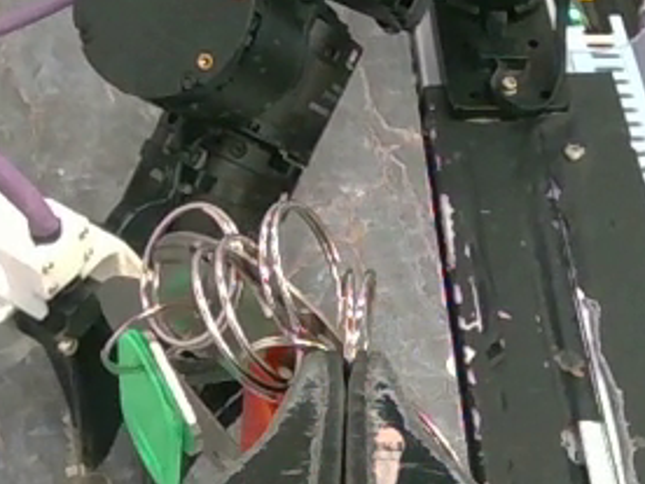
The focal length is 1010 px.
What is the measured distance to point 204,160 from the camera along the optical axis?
1.151 feet

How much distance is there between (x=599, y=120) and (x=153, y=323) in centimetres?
34.1

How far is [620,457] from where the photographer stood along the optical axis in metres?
0.445

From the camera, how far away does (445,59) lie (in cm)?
57.8

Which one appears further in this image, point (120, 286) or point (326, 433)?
point (120, 286)

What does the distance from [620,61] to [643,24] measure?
39 millimetres

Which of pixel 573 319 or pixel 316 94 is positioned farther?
pixel 573 319

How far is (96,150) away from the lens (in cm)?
54.2

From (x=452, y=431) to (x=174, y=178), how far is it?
0.184 metres

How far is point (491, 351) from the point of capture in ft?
1.567

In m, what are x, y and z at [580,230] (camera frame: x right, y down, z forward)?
(0.134, -0.006, 0.517)

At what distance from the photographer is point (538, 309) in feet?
1.613

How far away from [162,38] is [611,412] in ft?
0.923

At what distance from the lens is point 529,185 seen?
1.753 feet

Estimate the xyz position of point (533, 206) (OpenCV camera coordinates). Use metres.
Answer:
(0.111, -0.018, 0.526)

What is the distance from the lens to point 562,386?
1.534 feet
